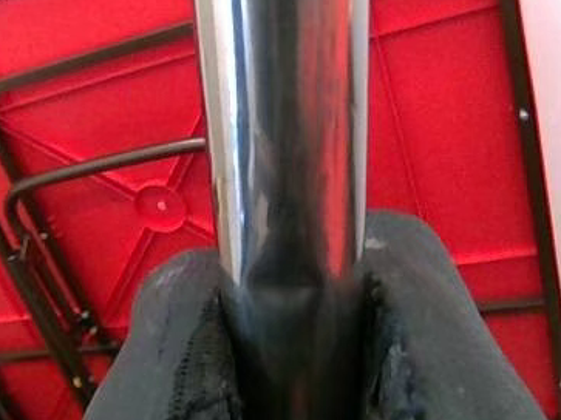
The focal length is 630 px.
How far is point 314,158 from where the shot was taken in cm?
6.4

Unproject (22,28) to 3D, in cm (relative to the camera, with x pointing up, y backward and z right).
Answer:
(20.4, -67.0, -29.0)

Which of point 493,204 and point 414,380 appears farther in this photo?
point 493,204

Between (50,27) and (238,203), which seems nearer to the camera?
(238,203)

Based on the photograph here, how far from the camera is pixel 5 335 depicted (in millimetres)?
951

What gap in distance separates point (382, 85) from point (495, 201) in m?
0.179

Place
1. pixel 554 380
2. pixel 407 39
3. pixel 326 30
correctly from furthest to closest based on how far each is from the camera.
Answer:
pixel 554 380 → pixel 407 39 → pixel 326 30

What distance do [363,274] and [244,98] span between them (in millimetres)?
26

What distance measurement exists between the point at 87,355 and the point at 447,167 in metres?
0.549

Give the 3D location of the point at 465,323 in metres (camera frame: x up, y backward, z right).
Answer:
(-0.012, -0.070, 0.019)

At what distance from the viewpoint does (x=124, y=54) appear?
665mm

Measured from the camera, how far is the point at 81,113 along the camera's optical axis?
718 millimetres

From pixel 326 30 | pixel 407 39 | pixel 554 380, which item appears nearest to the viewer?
pixel 326 30

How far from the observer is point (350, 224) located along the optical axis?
69mm

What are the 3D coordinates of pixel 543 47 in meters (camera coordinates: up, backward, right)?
(0.168, -0.660, 0.267)

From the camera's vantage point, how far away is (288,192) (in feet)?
0.213

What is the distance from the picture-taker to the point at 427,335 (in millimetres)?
68

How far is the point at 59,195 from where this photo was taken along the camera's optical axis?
784mm

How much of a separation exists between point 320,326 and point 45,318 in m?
0.819

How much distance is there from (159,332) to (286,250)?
0.016 meters

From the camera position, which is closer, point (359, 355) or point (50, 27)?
point (359, 355)

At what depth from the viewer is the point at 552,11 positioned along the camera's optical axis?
0.642 meters
